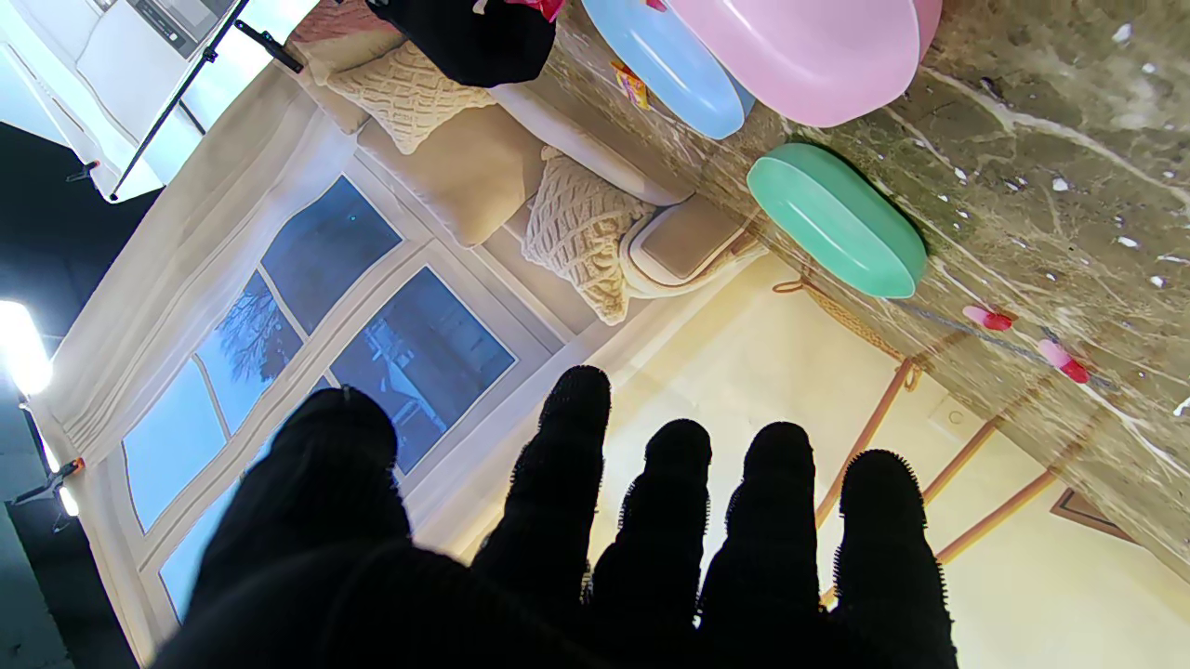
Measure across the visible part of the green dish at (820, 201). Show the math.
Real size ~ 12.3 cm
Edge pixels: (769, 153), (915, 290)
Size in pixels = sqrt((915 - 769)**2 + (290 - 153)**2) = 200 px
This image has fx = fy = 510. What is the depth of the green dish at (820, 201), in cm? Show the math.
Depth = focal length * real size / size in pixels = 510 * 12.3 / 200 = 31.4 cm
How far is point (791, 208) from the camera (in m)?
0.355
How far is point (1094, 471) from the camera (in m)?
0.396
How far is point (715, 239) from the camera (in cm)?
62.0
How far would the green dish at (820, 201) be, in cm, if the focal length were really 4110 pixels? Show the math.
Depth = focal length * real size / size in pixels = 4110 * 12.3 / 200 = 252.8 cm
